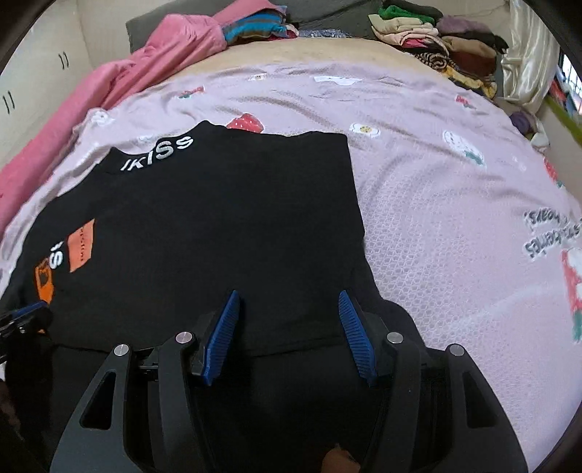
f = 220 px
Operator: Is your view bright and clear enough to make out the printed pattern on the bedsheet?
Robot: Yes, the scene is well lit and the sheet's printed pattern can be seen.
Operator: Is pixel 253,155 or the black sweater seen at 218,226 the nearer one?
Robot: the black sweater seen at 218,226
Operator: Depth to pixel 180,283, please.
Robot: Estimated at 12.0 centimetres.
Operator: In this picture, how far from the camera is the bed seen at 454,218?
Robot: It's 14.2 centimetres away.
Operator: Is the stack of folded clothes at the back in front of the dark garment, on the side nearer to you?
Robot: No, the folded clothes are behind the dark garment, farther from you.
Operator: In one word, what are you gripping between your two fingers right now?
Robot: Nothing
